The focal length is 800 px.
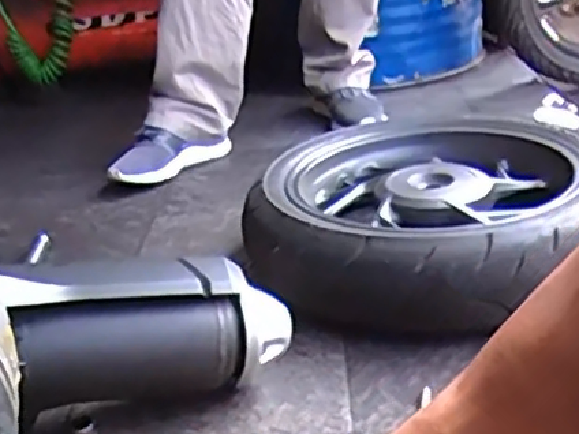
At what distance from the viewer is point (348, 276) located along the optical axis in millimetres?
848

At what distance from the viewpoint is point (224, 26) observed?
140.6cm

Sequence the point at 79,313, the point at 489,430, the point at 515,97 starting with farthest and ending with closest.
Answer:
1. the point at 515,97
2. the point at 79,313
3. the point at 489,430

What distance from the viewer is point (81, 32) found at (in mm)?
1903

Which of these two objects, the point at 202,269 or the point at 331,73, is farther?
the point at 331,73

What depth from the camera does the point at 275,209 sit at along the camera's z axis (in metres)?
0.970

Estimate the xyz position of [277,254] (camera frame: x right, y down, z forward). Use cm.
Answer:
(-1.3, 4.3, 91.4)

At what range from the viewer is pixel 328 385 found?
823 millimetres

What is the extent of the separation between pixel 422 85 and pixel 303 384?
1123mm

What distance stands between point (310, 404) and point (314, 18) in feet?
3.040

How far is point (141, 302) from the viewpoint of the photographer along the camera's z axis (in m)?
0.733

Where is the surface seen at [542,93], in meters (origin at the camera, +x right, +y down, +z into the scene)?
(0.502, -0.245, 1.612)

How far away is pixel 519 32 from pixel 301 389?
109.6cm

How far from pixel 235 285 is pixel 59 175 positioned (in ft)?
2.813

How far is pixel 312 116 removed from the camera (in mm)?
1662

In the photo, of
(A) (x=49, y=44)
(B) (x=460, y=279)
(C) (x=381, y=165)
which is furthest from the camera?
(A) (x=49, y=44)

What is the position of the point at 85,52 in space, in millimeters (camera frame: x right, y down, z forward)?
(-499, -403, 1930)

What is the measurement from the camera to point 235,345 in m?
0.769

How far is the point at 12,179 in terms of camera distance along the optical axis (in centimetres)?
152.5

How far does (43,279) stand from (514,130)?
71.0cm

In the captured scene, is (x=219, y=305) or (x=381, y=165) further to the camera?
(x=381, y=165)

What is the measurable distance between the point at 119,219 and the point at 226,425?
0.588m

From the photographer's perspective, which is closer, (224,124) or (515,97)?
(224,124)
